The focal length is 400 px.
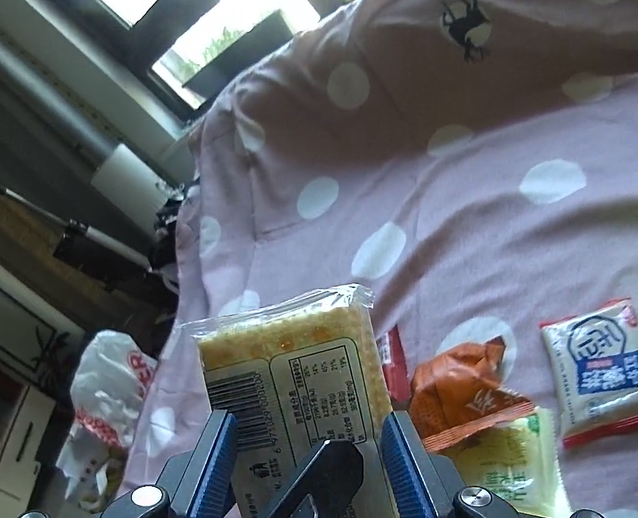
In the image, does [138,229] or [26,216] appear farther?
[26,216]

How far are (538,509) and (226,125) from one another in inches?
26.78

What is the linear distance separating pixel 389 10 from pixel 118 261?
119.2cm

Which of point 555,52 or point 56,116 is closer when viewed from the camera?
point 555,52

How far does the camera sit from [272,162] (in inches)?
23.93

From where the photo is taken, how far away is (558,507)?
0.498 ft

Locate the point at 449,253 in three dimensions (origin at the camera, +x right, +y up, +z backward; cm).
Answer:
(11.8, 0.7, -35.3)

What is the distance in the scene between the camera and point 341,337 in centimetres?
11.7

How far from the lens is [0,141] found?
1.119m

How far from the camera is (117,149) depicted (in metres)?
1.062

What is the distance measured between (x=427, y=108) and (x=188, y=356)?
46.5cm

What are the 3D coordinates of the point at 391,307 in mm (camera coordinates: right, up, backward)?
(65, -43, -353)

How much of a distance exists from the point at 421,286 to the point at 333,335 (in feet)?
0.812

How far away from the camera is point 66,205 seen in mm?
1306

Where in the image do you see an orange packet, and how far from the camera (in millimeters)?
(467,400), 200 millimeters

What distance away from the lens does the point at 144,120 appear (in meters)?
1.239

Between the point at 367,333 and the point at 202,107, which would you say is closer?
the point at 367,333

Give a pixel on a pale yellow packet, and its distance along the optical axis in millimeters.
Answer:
(513, 457), 183 millimeters

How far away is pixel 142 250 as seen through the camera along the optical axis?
1.320 meters

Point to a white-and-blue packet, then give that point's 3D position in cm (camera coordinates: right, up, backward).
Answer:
(603, 380), at (16.9, -6.4, -18.5)
